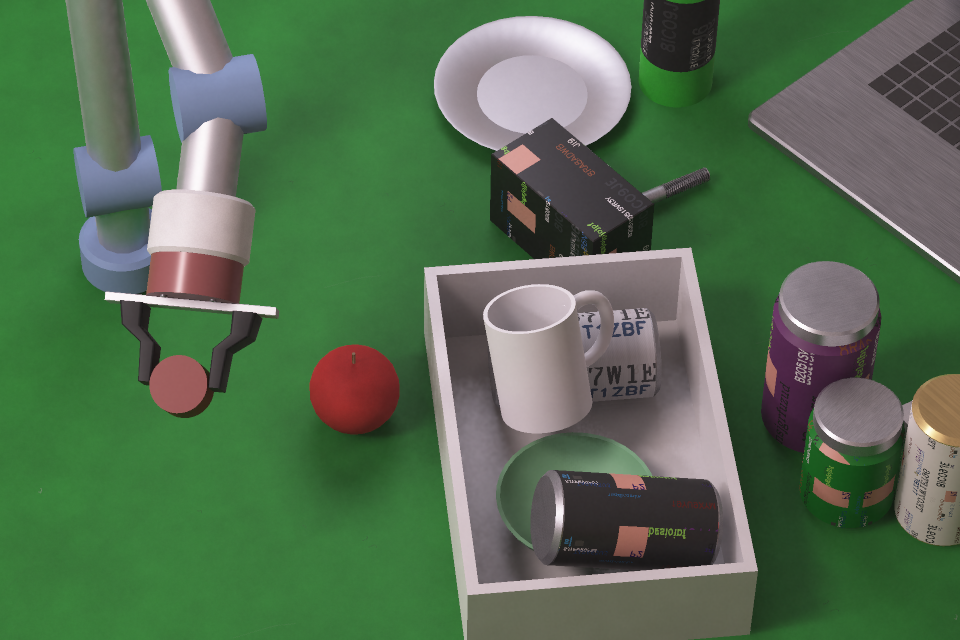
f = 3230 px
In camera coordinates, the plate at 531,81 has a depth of 8.6 feet.
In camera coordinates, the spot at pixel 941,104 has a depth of 8.5 feet.
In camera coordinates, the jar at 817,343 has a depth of 7.5 feet.
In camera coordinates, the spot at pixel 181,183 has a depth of 7.1 feet.
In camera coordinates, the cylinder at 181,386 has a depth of 7.1 feet.
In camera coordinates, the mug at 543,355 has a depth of 7.4 feet.
